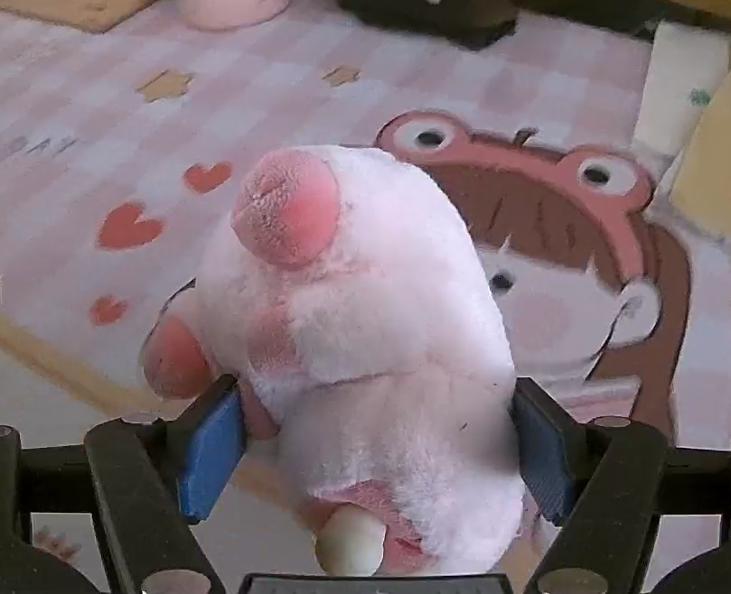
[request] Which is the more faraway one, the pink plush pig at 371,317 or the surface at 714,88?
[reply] the surface at 714,88
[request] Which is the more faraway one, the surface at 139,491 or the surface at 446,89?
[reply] the surface at 446,89
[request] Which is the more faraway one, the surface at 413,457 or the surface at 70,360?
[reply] the surface at 70,360
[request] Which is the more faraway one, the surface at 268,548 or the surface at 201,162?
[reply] the surface at 201,162
